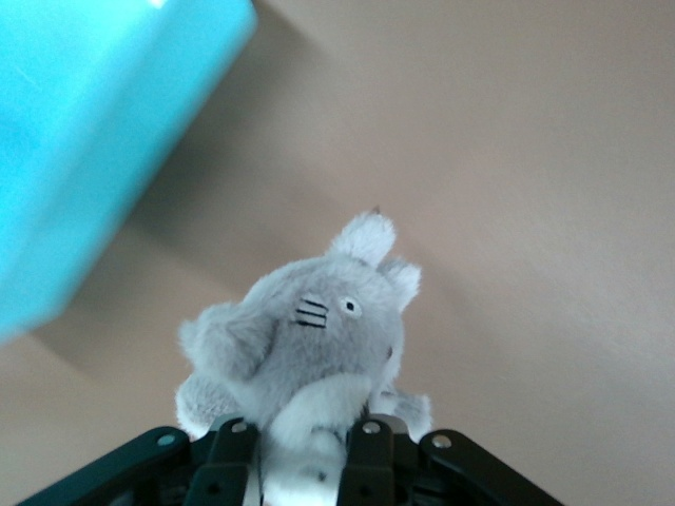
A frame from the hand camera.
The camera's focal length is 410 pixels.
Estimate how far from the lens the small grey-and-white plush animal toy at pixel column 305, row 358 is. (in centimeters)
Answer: 13.0
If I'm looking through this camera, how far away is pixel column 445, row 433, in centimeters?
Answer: 11.5
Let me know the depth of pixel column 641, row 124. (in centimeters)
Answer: 26.0
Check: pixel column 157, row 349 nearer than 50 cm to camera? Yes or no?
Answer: yes
